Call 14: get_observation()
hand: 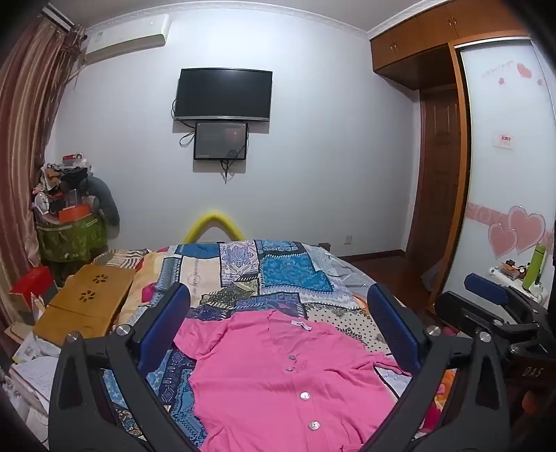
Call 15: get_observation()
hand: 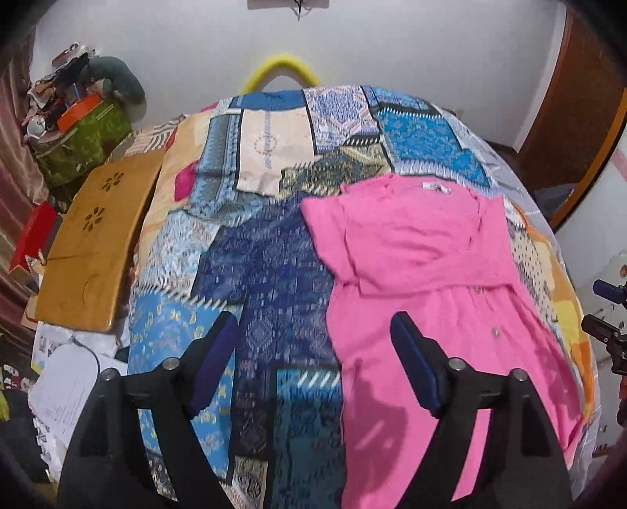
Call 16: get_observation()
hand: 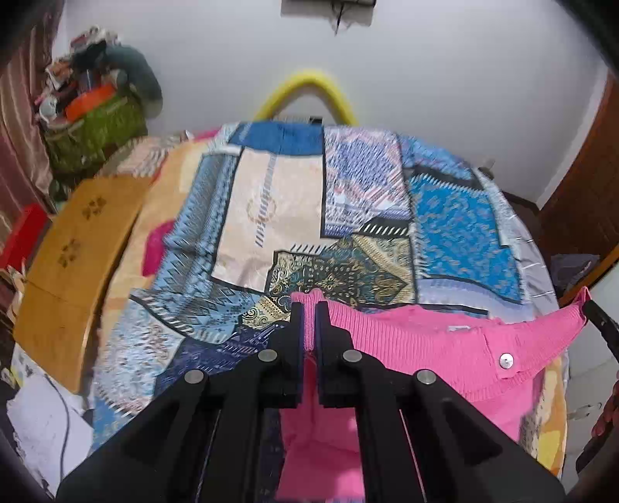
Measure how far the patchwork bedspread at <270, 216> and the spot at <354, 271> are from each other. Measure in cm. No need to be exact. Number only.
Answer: 17
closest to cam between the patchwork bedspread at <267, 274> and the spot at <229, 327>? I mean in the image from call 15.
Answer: spot at <229, 327>
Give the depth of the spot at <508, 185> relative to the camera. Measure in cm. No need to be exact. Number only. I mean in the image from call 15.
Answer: 48
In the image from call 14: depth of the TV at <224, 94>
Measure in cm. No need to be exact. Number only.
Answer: 136
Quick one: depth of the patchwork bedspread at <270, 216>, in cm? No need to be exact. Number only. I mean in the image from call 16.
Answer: 40
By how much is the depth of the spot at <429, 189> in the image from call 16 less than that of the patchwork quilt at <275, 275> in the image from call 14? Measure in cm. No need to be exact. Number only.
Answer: 35
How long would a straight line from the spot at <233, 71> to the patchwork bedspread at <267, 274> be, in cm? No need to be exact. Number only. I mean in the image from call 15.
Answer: 132
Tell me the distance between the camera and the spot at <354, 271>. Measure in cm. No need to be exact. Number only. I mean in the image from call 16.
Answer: 34
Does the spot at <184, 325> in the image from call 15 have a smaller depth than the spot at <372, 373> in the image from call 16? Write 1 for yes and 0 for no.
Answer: 0
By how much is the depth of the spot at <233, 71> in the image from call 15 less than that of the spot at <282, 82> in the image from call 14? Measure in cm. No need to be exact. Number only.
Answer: 49
